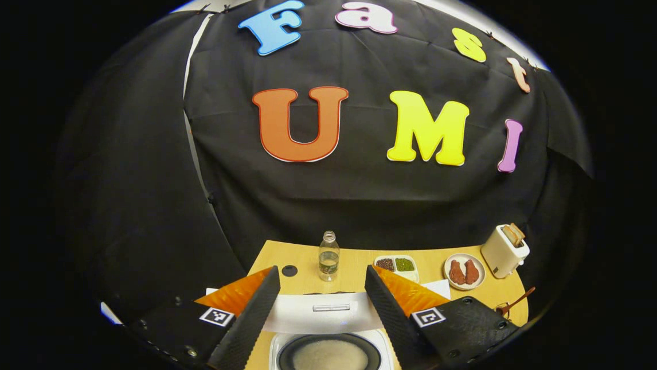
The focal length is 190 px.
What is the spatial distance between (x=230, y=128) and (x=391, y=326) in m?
0.714

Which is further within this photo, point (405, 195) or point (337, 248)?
point (405, 195)

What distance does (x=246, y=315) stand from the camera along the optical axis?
0.220 feet

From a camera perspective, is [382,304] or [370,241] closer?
[382,304]

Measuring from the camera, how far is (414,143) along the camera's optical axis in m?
0.584

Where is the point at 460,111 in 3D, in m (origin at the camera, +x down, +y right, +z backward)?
(-0.327, 0.493, -0.505)

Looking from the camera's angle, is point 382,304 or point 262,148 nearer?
point 382,304

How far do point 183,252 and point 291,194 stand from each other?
1.770 ft

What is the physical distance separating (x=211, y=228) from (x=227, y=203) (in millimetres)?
152

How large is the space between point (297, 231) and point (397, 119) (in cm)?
61.5

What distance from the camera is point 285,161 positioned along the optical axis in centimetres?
62.8

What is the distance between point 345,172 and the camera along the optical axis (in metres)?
0.634

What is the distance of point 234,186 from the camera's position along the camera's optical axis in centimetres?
67.2

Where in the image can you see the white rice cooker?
(331, 359)

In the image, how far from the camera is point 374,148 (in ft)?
1.968

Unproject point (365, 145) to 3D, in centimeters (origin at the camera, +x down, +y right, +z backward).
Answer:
(-15.1, 12.4, -59.8)

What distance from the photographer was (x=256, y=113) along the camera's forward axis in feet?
1.832

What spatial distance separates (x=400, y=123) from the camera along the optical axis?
557 millimetres
